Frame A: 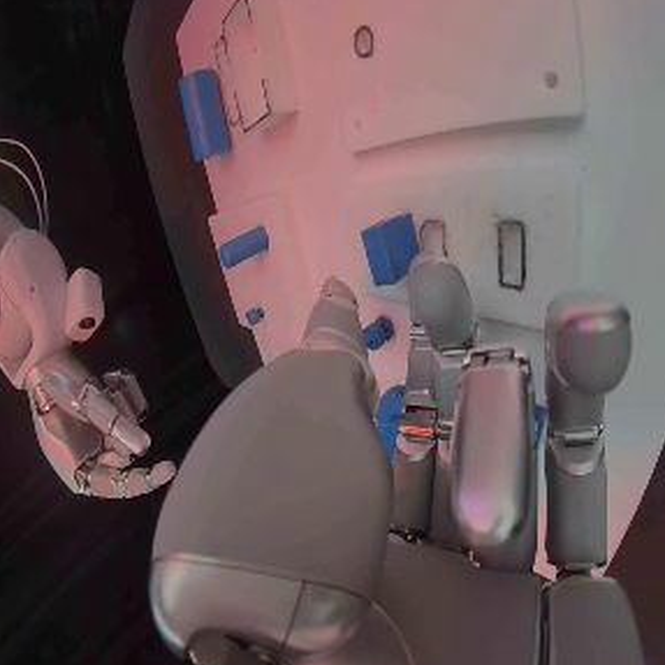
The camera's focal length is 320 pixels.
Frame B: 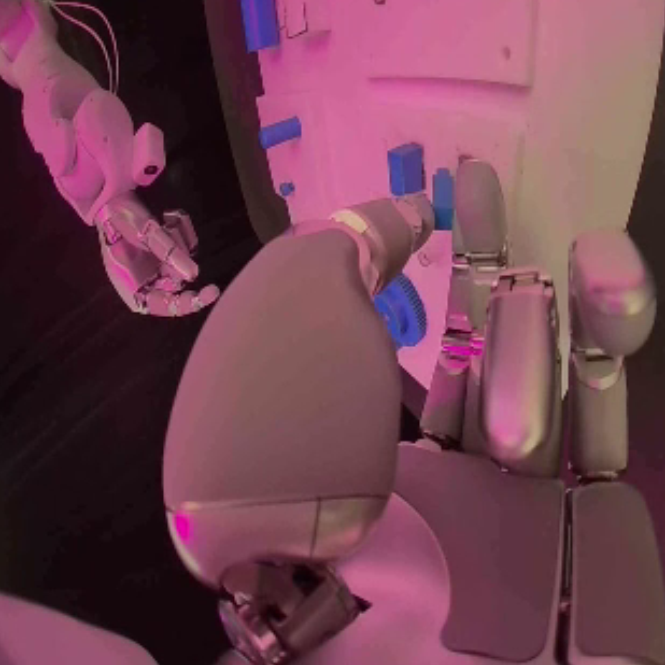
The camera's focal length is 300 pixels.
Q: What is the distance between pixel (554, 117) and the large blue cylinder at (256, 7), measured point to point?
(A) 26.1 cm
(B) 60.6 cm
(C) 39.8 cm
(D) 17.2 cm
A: (A) 26.1 cm
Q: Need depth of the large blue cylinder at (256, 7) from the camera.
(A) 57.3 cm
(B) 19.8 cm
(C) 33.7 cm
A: (B) 19.8 cm
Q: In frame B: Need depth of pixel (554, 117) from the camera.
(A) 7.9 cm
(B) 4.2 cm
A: (A) 7.9 cm
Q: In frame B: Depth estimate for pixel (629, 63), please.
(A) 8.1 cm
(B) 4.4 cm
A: (B) 4.4 cm
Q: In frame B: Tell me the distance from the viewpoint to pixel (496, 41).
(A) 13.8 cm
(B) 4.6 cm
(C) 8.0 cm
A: (C) 8.0 cm
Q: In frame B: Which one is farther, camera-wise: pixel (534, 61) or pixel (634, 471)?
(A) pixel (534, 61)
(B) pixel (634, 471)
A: (B) pixel (634, 471)
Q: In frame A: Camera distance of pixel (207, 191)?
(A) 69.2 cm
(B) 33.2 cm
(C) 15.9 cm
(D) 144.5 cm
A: (B) 33.2 cm
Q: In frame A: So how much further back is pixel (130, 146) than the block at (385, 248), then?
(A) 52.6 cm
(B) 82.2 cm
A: (A) 52.6 cm
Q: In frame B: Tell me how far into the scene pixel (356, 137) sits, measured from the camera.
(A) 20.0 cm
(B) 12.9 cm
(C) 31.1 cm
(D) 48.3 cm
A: (A) 20.0 cm
